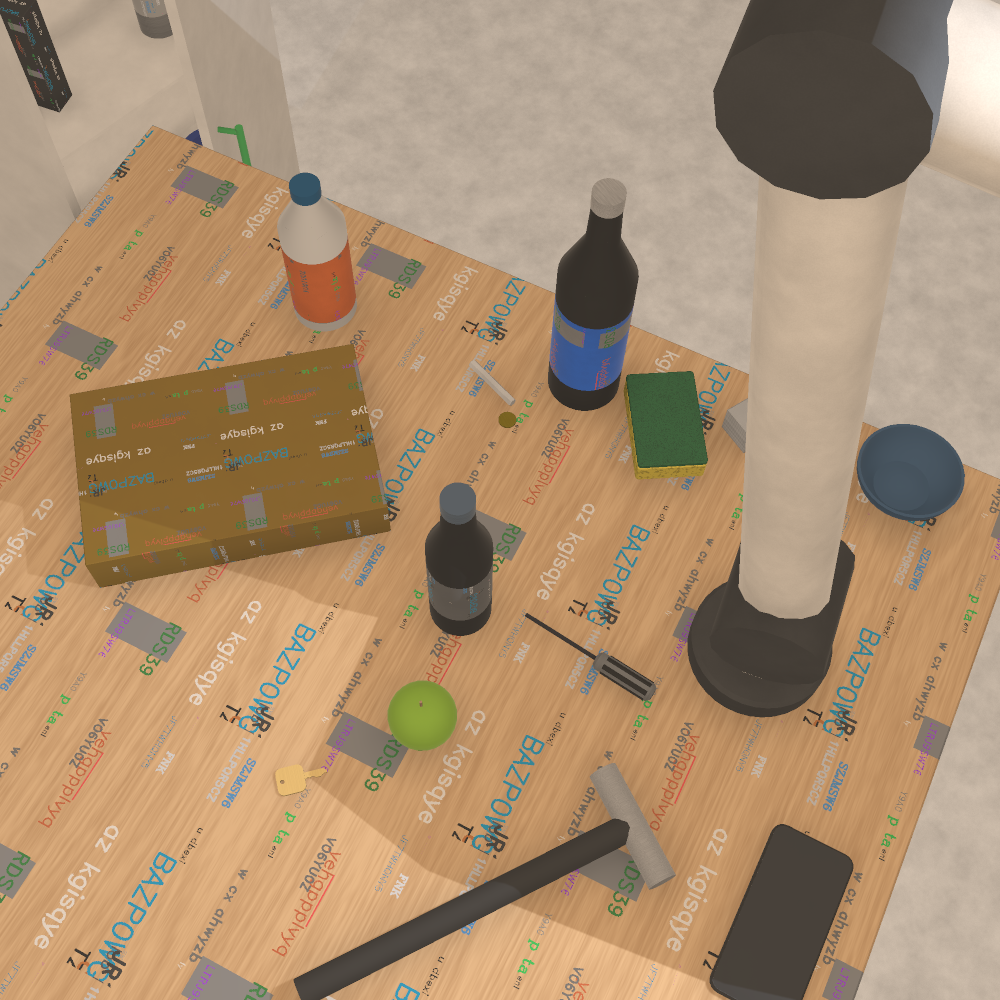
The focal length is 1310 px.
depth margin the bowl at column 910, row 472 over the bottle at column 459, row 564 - 21.9 cm.
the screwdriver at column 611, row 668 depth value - 122.4 cm.
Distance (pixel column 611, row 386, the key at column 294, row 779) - 50.3 cm.
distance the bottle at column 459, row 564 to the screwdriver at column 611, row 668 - 20.1 cm.
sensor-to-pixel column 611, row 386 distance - 134.7 cm.
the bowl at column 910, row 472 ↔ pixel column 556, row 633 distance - 40.8 cm.
